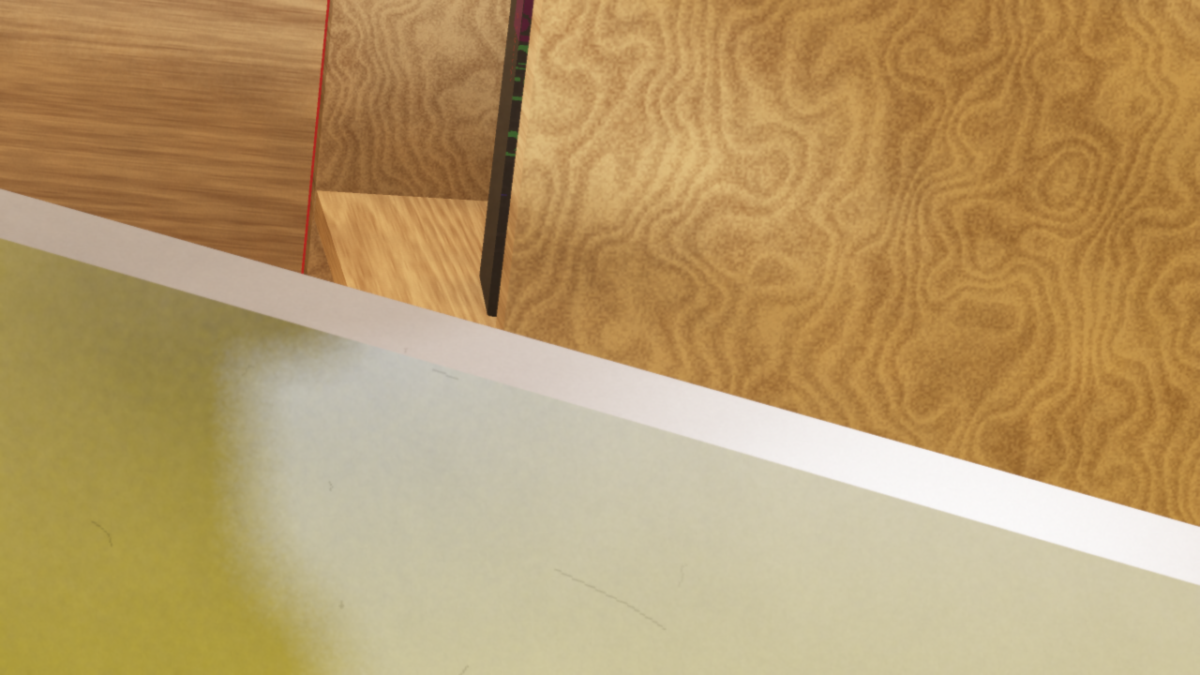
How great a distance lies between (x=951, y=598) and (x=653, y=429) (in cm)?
4.8

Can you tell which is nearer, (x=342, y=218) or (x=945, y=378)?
(x=945, y=378)

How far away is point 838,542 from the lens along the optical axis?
44.0 cm

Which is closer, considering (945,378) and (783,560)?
(783,560)

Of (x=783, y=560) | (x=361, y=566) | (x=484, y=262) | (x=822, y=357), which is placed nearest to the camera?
(x=783, y=560)

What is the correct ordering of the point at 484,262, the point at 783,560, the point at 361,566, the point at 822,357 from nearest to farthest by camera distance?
the point at 783,560 < the point at 361,566 < the point at 822,357 < the point at 484,262

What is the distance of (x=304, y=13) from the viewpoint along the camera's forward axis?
1079 mm

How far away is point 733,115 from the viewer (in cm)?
72.8

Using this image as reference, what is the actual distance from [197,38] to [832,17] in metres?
0.404

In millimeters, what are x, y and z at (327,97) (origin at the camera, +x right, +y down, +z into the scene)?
(-92, -81, 1085)

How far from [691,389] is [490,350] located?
0.100 ft

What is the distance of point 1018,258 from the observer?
0.754 meters

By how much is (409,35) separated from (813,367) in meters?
0.365

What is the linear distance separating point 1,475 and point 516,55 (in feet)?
1.592

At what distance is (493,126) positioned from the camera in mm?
1099

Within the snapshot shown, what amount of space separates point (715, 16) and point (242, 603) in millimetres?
270

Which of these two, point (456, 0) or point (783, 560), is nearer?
point (783, 560)

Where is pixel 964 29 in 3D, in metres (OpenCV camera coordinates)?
(0.083, -0.070, 0.731)

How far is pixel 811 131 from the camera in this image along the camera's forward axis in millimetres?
733

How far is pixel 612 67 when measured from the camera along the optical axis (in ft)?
2.358

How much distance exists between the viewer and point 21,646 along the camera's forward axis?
50.9 centimetres

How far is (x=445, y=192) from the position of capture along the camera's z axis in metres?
1.105

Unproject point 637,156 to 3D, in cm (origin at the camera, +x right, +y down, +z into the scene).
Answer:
(0.9, -4.1, 72.7)
